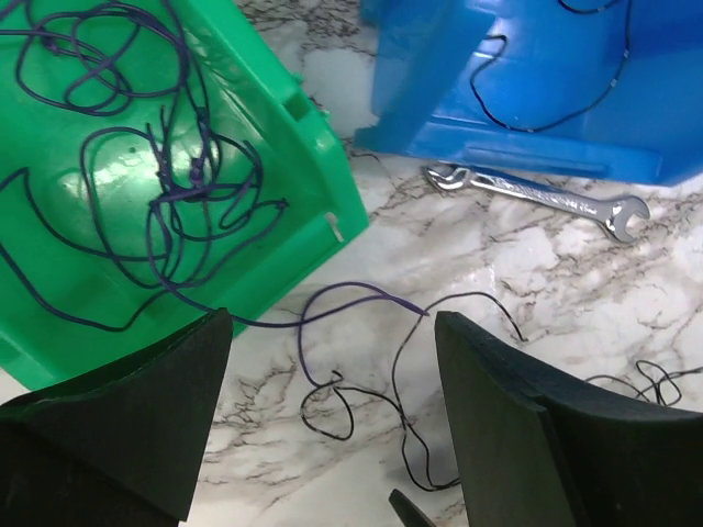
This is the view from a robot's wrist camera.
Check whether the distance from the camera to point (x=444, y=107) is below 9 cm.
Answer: no
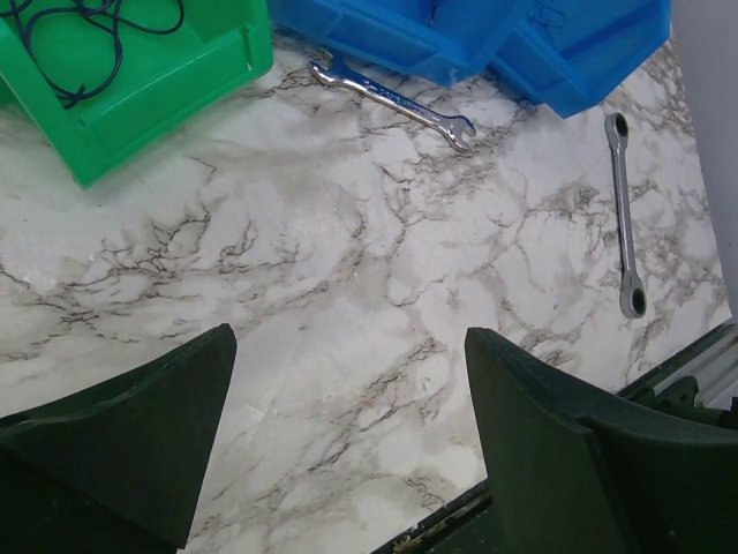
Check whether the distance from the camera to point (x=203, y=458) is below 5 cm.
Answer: no
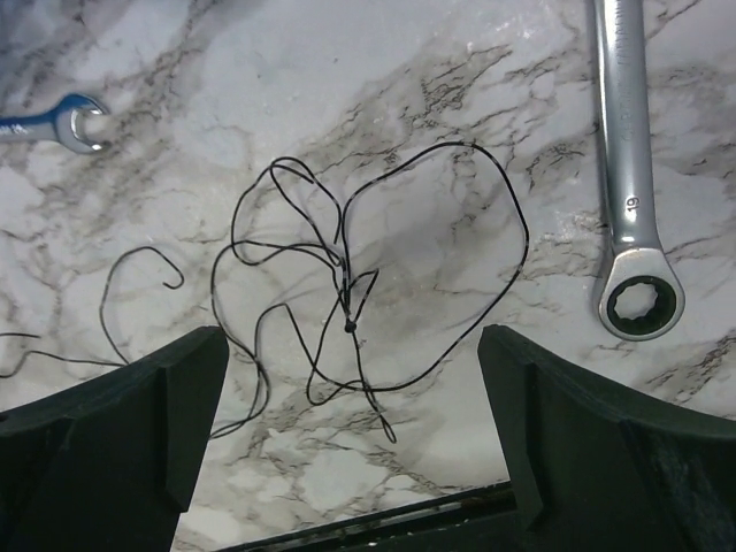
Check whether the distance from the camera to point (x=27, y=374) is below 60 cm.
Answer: yes
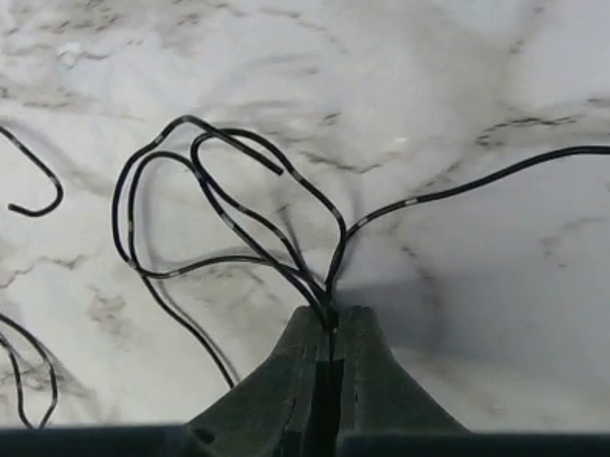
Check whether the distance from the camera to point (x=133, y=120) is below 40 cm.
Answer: yes
